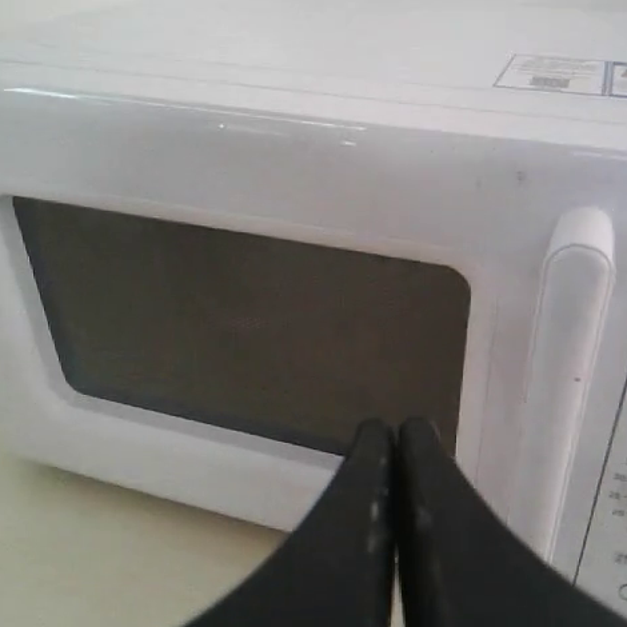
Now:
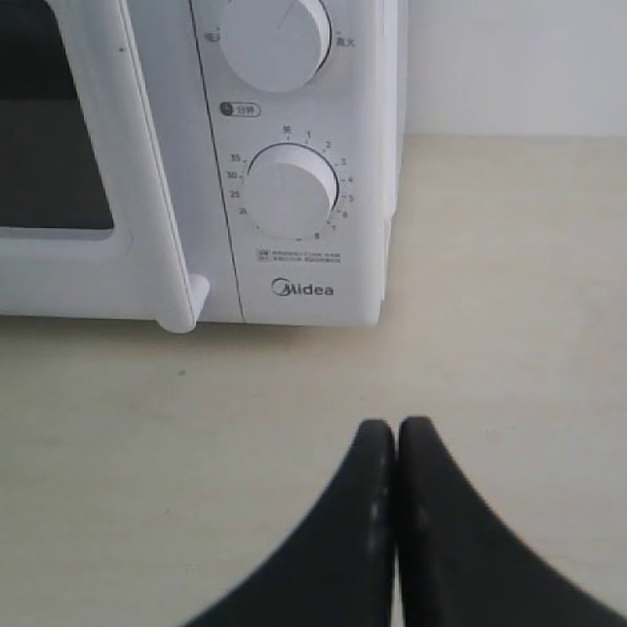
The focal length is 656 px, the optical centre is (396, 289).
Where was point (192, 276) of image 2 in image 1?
hidden
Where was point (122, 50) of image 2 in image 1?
[578, 379]
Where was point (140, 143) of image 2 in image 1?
[555, 460]
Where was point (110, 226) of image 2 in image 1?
hidden
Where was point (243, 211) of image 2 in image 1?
[618, 512]
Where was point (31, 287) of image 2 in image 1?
hidden
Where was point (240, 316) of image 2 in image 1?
hidden
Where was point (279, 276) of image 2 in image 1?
out of view
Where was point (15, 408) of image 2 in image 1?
out of view
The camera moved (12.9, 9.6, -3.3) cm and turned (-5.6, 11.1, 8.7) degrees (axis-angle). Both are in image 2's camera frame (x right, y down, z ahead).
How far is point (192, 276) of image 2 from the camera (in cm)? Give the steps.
In image 1: hidden, so can't triangulate
Depth ~ 36.3 cm
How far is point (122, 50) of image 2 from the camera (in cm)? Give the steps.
In image 1: (578, 379)
Lens distortion: small
With the camera's turn undone = (578, 379) rotated by (5.6, -11.1, -8.7) degrees = (452, 295)
Disparity in x = 452 - 122 = 330 px
Pixels from centre = 452 - 396 = 56 px
Depth = (focal length * move right - pixels from centre * move ahead) / disparity = (656 * 12.9 - 56 * (-3.3)) / 330 = (8462.4 - (-184.8)) / 330 = 8647.2 / 330 = 26.2 cm
